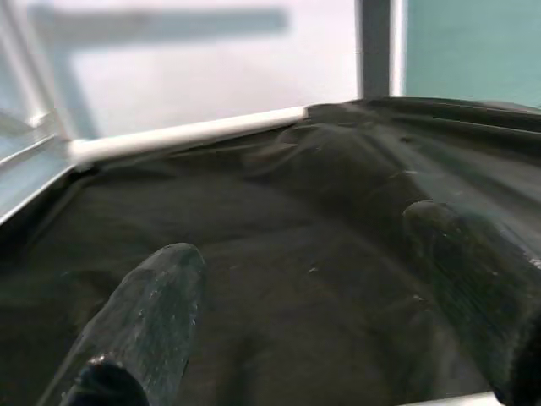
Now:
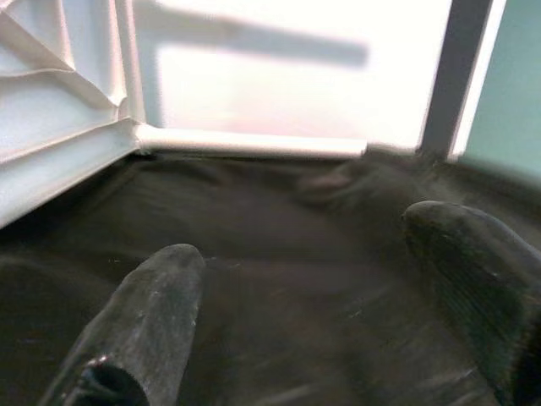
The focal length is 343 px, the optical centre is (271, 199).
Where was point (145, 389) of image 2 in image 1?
on the gripper
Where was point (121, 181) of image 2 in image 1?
[67, 203]
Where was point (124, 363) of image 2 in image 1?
on the gripper
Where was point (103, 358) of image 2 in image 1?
on the gripper
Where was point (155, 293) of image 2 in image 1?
on the gripper
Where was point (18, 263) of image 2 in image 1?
out of view
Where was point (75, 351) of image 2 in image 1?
on the gripper
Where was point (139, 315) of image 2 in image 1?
on the gripper
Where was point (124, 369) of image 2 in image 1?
on the gripper
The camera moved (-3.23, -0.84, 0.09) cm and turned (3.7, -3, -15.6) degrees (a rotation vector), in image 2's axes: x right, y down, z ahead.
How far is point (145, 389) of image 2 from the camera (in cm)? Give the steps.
Same point in image 1: it moves with the camera, so can't triangulate
Depth by eye ≈ 6.0 cm
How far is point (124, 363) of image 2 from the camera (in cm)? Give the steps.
Same point in image 1: it moves with the camera, so can't triangulate
Depth by eye ≈ 5.7 cm
